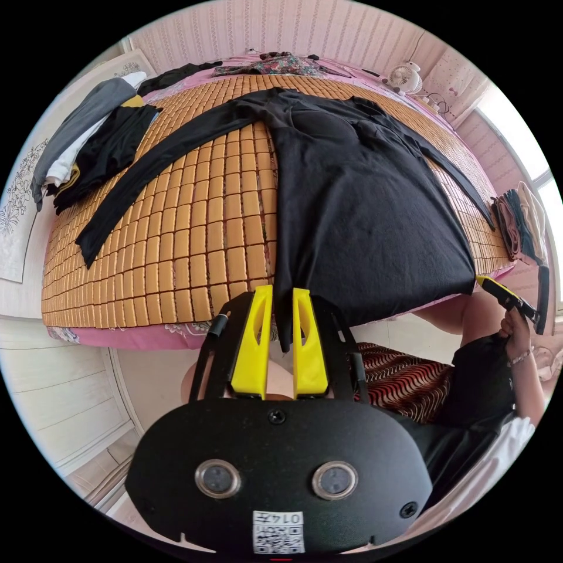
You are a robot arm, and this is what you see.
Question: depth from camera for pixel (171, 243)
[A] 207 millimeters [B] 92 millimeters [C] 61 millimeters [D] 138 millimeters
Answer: [A]

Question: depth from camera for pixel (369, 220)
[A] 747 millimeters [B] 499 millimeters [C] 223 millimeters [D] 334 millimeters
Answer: [C]

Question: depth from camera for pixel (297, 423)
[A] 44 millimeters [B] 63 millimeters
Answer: [A]

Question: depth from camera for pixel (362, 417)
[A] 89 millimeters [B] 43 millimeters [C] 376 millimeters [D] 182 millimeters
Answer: [B]

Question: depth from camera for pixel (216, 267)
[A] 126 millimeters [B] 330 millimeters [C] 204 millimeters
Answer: [C]

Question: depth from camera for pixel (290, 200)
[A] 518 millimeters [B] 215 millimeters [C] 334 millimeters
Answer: [B]

